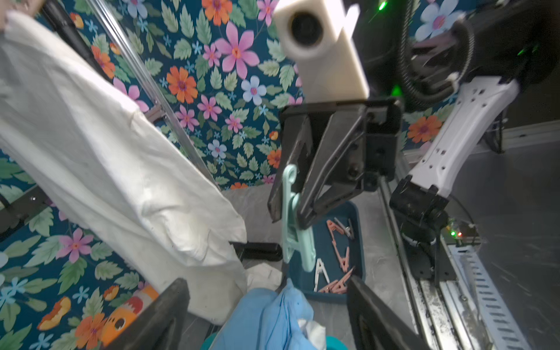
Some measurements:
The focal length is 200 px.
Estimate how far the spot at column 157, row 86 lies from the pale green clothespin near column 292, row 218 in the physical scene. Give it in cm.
Around 78.1cm, point to point.
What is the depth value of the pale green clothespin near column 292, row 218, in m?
I'd say 0.134m.
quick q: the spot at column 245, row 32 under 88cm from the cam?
Yes.
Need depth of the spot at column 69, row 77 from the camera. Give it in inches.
It's about 7.0in away.
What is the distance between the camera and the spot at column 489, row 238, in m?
About 0.415m from the camera.
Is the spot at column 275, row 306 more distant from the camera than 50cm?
No.
